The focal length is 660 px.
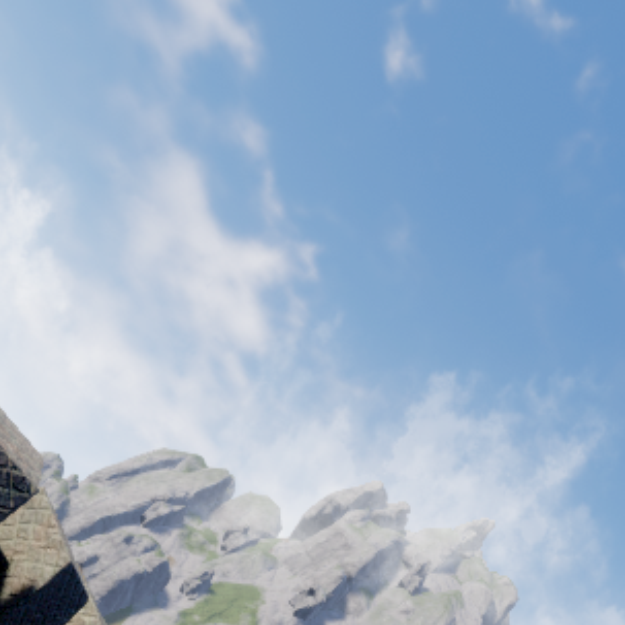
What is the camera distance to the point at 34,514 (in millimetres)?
9233

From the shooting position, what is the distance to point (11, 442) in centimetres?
784

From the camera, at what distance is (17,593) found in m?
8.44

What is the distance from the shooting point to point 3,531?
9039 mm

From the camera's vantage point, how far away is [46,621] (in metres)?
8.97
